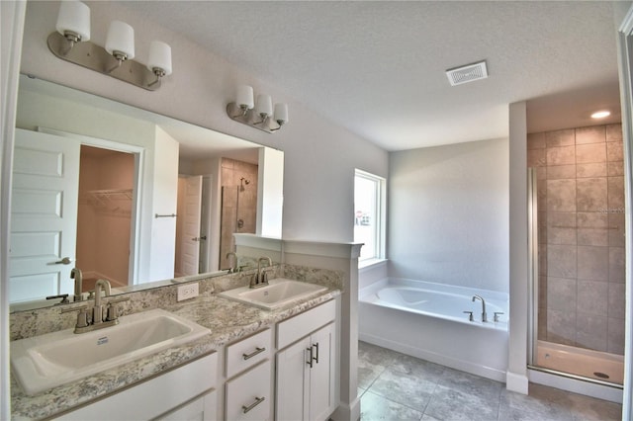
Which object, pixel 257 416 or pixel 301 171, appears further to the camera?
pixel 301 171

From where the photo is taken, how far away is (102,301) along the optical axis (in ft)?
4.15

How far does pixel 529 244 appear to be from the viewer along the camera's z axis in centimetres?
243

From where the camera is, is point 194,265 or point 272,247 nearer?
point 194,265

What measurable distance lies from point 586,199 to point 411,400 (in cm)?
270

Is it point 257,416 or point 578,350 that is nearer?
point 257,416

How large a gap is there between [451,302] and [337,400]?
224 cm

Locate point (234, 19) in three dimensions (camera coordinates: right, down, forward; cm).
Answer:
(-43, -100, 146)

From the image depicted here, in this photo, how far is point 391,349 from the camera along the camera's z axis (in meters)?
2.96

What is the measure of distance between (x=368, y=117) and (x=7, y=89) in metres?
2.65

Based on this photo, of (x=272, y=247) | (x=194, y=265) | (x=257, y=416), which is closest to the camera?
(x=257, y=416)

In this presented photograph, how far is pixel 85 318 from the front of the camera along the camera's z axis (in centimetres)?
115

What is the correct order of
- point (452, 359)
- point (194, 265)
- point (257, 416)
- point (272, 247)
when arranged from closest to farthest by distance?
1. point (257, 416)
2. point (194, 265)
3. point (272, 247)
4. point (452, 359)

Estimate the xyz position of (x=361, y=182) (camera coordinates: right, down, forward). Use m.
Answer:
(0.65, -0.41, 4.05)

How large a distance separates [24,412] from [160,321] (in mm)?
617

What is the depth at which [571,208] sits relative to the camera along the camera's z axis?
9.72 ft

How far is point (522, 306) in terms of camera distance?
7.64 ft

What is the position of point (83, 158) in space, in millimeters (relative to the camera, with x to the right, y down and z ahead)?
(-1065, -237, 1273)

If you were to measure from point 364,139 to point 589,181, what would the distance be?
2.40 metres

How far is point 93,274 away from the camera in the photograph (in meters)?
1.29

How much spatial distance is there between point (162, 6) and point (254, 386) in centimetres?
189

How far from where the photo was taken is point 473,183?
3588mm

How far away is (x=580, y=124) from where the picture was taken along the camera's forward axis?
2848 millimetres
